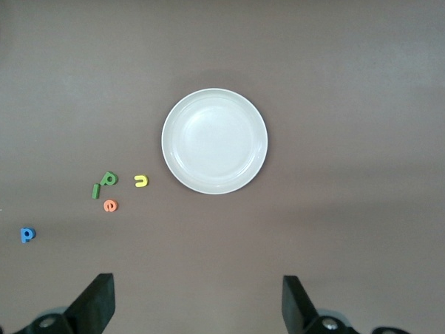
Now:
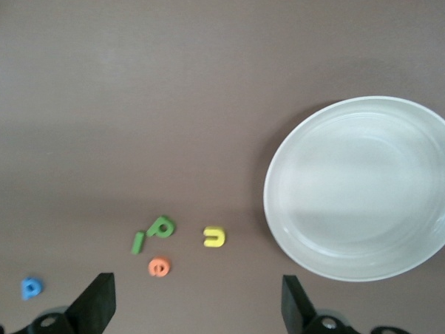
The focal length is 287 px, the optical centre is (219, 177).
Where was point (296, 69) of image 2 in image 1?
[171, 79]
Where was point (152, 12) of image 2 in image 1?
[90, 54]
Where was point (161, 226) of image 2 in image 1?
[108, 178]
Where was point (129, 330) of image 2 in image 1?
[96, 254]
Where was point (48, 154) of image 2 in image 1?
[34, 141]
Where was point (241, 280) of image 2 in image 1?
[161, 207]
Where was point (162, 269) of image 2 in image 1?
[112, 206]
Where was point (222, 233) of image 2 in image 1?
[145, 177]
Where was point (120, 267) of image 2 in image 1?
[86, 209]
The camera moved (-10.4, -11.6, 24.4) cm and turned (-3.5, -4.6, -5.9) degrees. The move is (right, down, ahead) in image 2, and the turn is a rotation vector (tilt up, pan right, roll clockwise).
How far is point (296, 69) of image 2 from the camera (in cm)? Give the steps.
In image 1: (171, 79)
Lens distortion: small
With the camera's turn undone = (171, 79) rotated by (3.5, 4.6, 5.9) degrees = (205, 57)
Shift in x = 205 − 296 = -91 px
Pixels from centre = 205 − 219 = -14 px
Depth = (focal length × move right − pixels from centre × move ahead) ÷ shift = (287 × (-10.4) − (-14) × 24.4) ÷ (-91) = (-2984.8 − (-341.6)) ÷ (-91) = -2643.2 ÷ (-91) = 29.0 cm
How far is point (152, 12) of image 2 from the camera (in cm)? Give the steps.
In image 1: (90, 54)
Lens distortion: small
With the camera's turn undone = (90, 54) rotated by (3.5, 4.6, 5.9) degrees = (127, 25)
Shift in x = 127 − 152 = -25 px
Pixels from centre = 127 − 219 = -92 px
Depth = (focal length × move right − pixels from centre × move ahead) ÷ shift = (287 × (-10.4) − (-92) × 24.4) ÷ (-25) = (-2984.8 − (-2244.8)) ÷ (-25) = -740 ÷ (-25) = 29.6 cm
